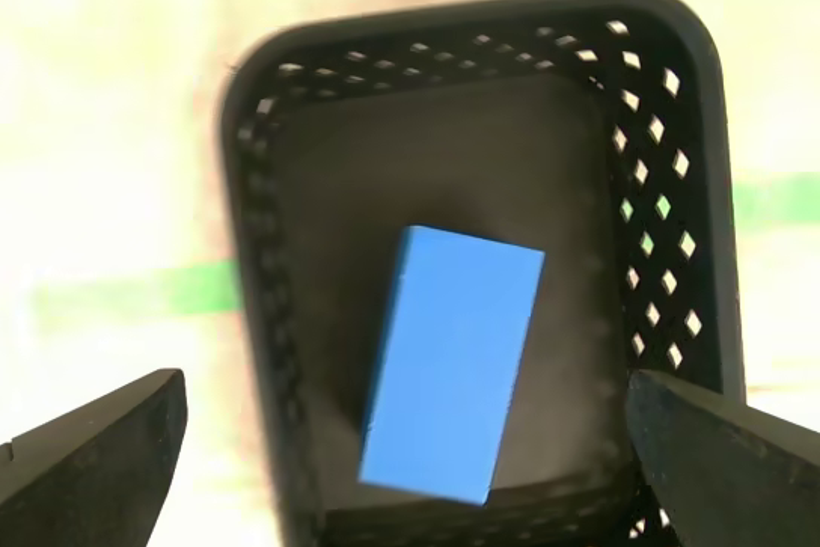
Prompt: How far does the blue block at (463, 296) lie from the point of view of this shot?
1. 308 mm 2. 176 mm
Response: 2.

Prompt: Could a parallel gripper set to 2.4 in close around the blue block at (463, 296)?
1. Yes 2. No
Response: 1.

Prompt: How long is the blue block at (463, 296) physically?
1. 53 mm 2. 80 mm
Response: 2.

